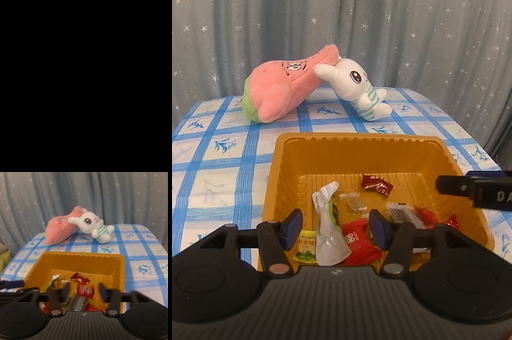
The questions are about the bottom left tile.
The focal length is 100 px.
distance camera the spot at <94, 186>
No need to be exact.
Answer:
47cm
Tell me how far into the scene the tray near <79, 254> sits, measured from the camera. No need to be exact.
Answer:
28cm
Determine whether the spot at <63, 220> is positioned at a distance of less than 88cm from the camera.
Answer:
Yes
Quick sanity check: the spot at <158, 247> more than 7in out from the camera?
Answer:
Yes
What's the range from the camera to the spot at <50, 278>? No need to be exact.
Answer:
32cm
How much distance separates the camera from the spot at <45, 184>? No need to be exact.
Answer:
49cm
